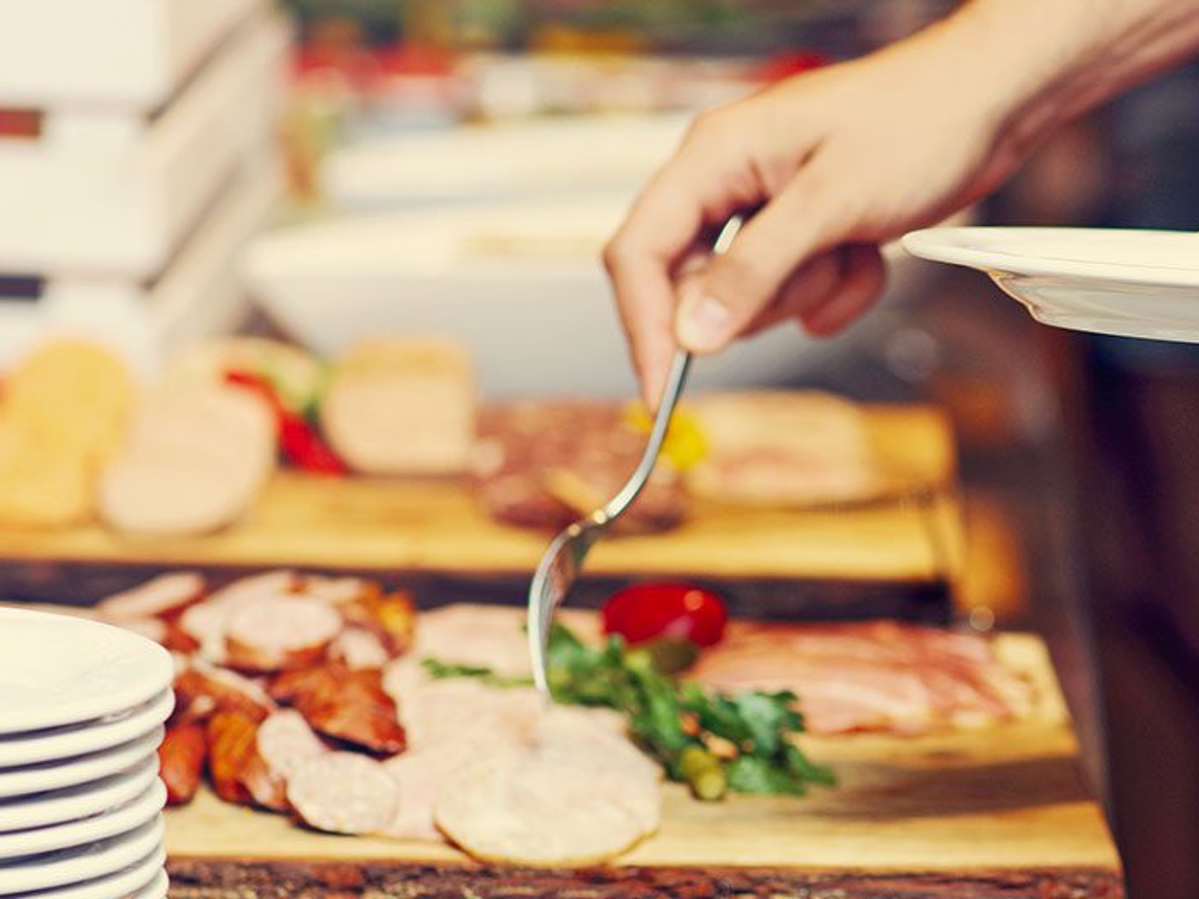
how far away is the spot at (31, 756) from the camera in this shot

The camera is 0.997 m from the spot at (31, 756).

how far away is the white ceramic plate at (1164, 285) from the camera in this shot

The camera is 1.072 m from the white ceramic plate at (1164, 285).

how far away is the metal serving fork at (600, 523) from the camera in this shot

The camera is 1.304 m from the metal serving fork at (600, 523).

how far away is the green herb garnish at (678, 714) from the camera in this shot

The camera is 1.284 m from the green herb garnish at (678, 714).

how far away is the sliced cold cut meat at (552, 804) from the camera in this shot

The camera is 1.199 m from the sliced cold cut meat at (552, 804).

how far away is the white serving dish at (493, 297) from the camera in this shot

The camera is 1.835 m from the white serving dish at (493, 297).

